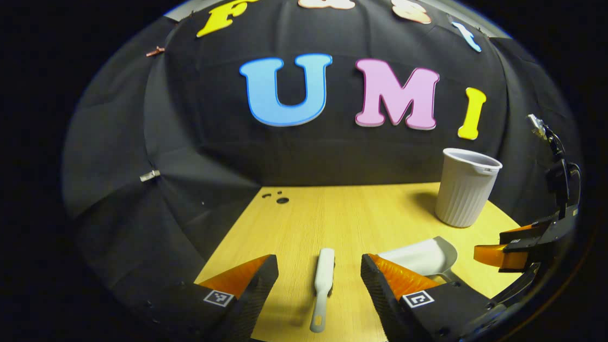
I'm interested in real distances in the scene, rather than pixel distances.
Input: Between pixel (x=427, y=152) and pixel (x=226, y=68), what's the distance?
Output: Estimated: 836 mm.
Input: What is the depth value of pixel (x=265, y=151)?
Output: Roughly 626 mm from the viewpoint.
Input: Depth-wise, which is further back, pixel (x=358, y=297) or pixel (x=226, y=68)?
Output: Pixel (x=226, y=68) is deeper.
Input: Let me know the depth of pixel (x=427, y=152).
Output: It's 569 mm away.
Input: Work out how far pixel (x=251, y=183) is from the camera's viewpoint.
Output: 732 mm from the camera.
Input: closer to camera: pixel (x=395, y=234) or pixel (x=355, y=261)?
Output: I'd say pixel (x=355, y=261).
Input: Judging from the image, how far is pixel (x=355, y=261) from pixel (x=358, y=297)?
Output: Estimated: 112 mm.
